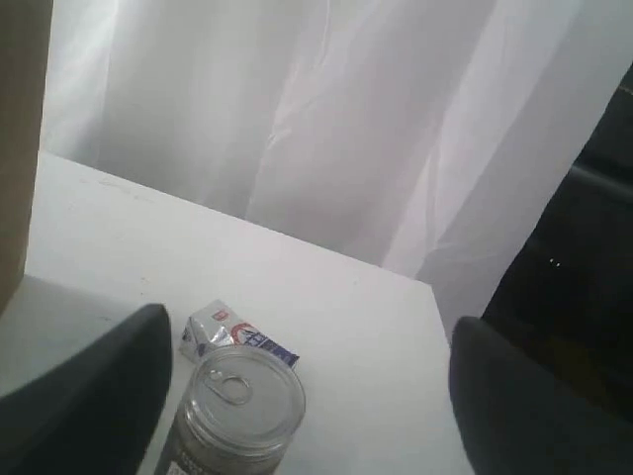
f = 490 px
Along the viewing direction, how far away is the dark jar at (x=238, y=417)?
28.9 cm

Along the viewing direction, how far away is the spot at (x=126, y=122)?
73.0 cm

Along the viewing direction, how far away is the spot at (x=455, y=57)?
67.0 cm

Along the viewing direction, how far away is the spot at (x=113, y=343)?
9.3 cm

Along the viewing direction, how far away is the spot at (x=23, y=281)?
47.2 cm

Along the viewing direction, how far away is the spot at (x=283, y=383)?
32.3 cm

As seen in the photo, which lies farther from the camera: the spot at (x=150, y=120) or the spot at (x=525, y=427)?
the spot at (x=150, y=120)

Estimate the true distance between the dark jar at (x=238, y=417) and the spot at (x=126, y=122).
56.4 cm

